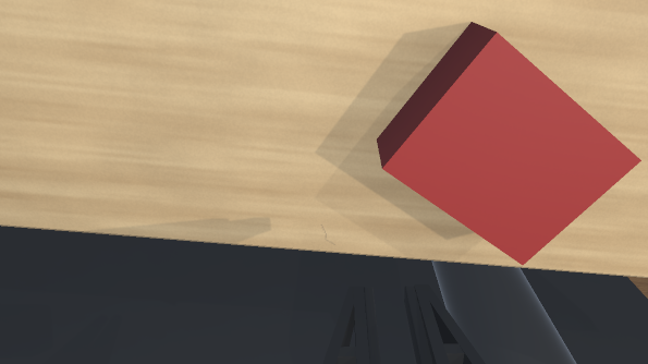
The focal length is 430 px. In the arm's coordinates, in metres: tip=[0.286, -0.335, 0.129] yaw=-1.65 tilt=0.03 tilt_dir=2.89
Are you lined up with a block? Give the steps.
Block: pixel (501, 146)
Going straight down, the gripper lands at: (374, 193)
Offset right in the picture: about 0.034 m
Offset up in the picture: about 0.027 m
Picture right, in the arm's axes = (cos(yaw), sin(yaw)) = (cos(-1.65), sin(-1.65)) = (-0.079, -0.997)
Picture up, in the arm's axes = (-sin(yaw), cos(yaw)) = (0.997, -0.079)
Move = offset right * picture right + offset up * picture up = 0.034 * (-0.079, -0.997) + 0.027 * (0.997, -0.079) = (0.024, -0.036) m
Target = tip + move = (0.286, -0.335) + (0.024, -0.036) = (0.310, -0.371) m
Length of the move = sqrt(0.024^2 + (-0.036)^2) = 0.043 m
Lined up (within 0.02 m)? 0.043 >= 0.02, so no
